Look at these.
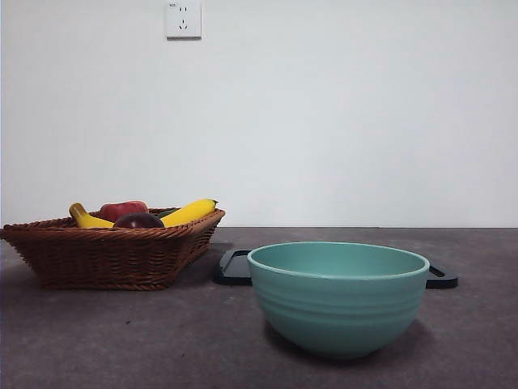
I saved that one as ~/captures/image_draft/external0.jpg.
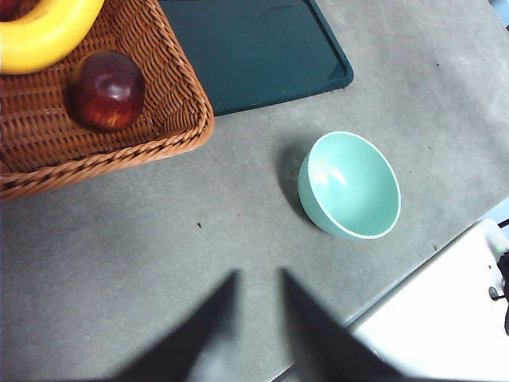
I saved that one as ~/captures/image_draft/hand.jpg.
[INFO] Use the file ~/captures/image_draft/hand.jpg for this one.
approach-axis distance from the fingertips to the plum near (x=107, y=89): 18.0 cm
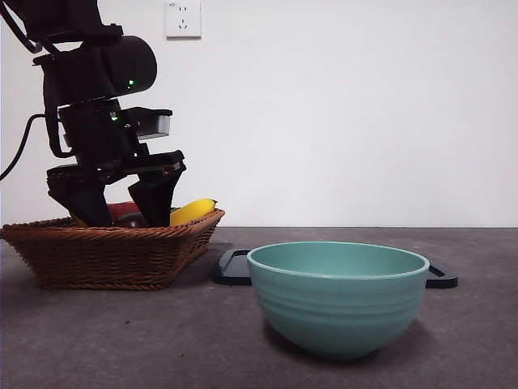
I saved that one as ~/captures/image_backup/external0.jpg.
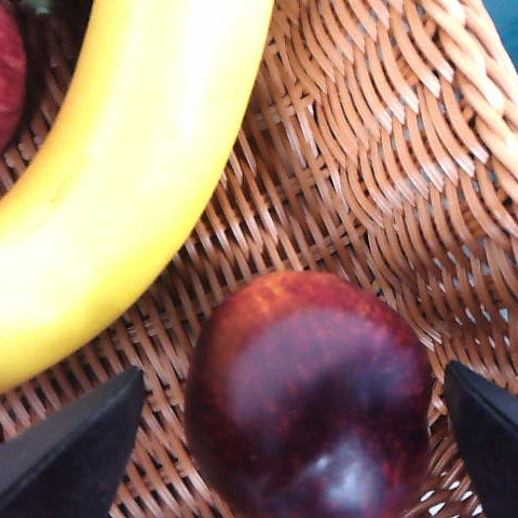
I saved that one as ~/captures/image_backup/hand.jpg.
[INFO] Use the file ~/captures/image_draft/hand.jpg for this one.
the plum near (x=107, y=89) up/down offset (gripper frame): up 4.7 cm
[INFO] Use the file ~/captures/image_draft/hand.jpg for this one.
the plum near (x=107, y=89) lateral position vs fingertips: left 11.7 cm
